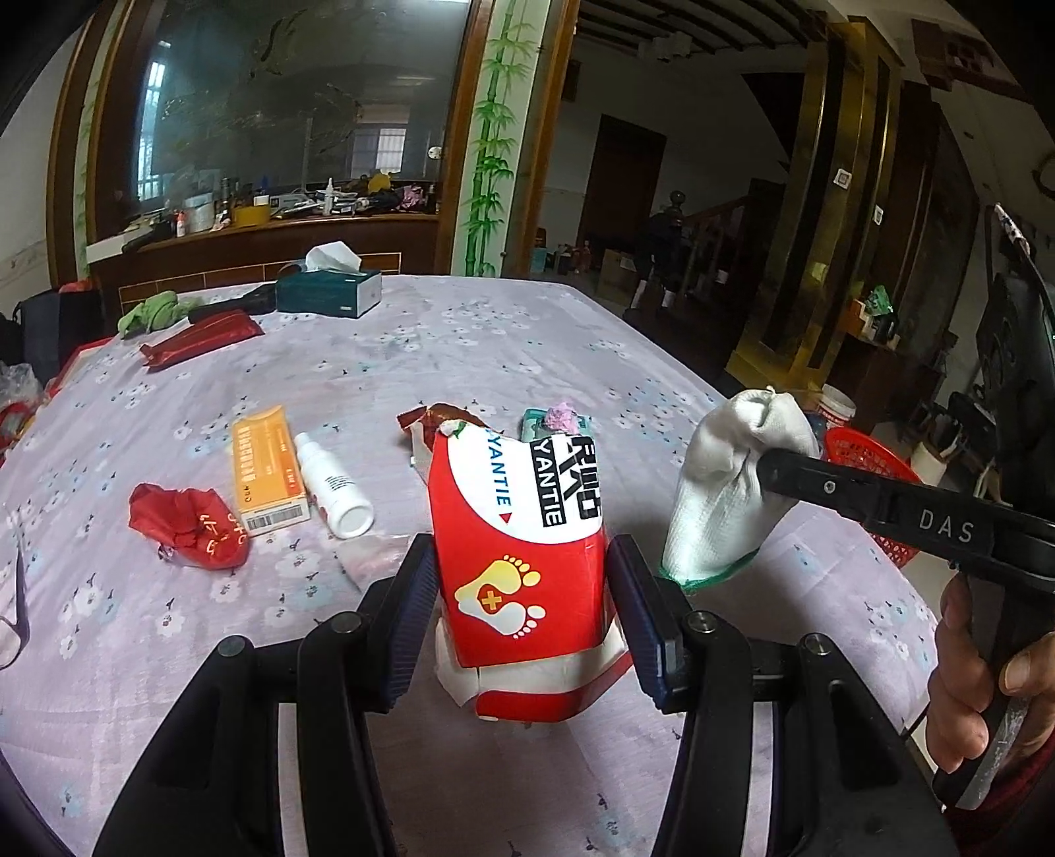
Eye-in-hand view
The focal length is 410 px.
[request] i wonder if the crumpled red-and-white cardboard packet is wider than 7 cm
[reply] No.
